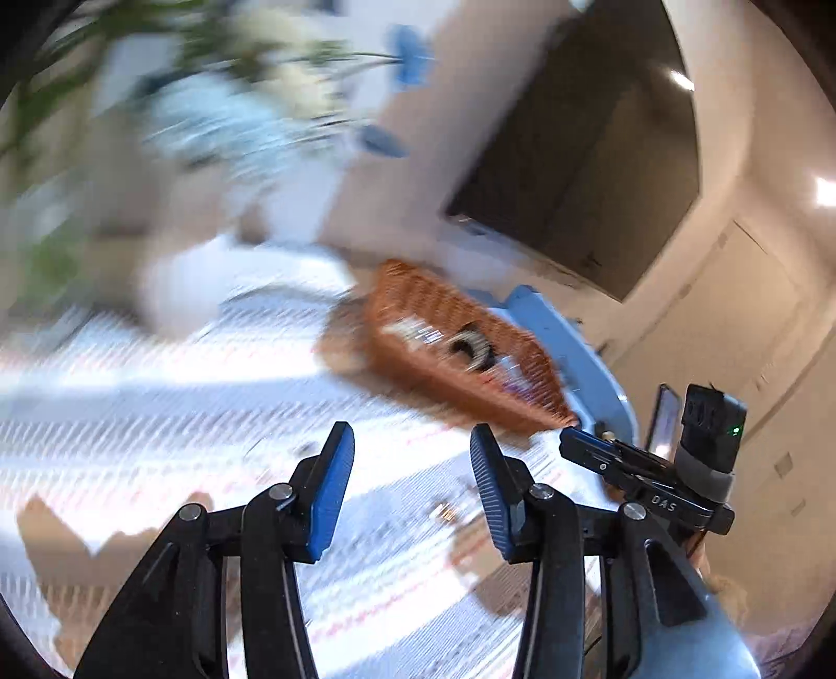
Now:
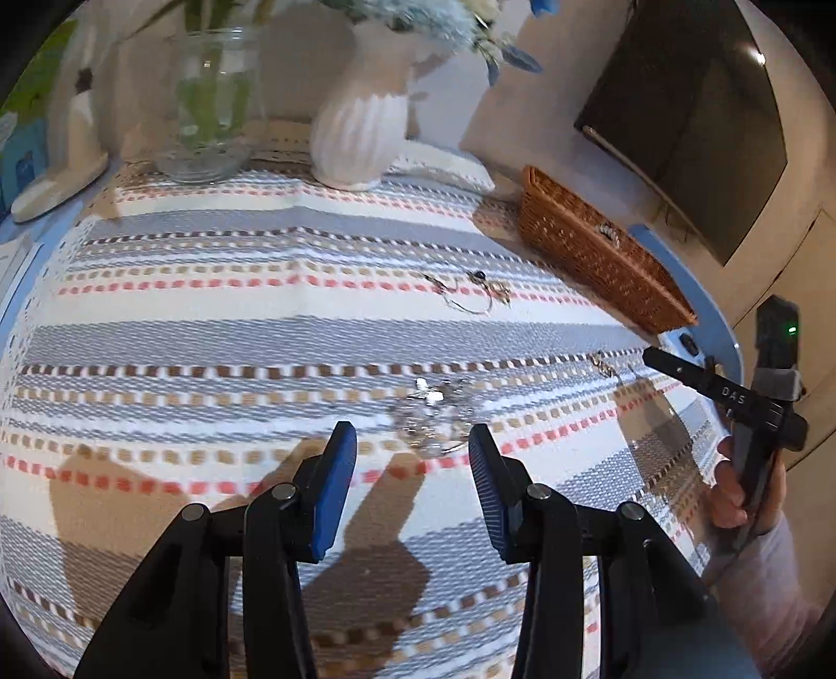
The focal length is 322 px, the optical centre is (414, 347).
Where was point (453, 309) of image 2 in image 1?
hidden
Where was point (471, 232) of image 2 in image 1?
[311, 374]
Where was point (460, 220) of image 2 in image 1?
[301, 358]
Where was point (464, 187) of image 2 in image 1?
[313, 297]
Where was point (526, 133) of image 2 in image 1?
[390, 215]
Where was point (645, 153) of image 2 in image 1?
[526, 227]
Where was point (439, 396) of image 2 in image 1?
hidden
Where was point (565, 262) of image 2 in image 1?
[418, 385]
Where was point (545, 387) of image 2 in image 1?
[378, 561]
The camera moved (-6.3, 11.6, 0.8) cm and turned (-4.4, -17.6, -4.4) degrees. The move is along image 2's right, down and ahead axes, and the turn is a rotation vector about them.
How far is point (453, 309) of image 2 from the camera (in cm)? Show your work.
Match in image 1: hidden, so can't triangulate
Estimated depth ≈ 22.1 cm
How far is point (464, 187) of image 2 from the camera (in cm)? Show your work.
Match in image 1: (313, 297)
Lens distortion: too large to triangulate
Estimated depth ≈ 39.0 cm
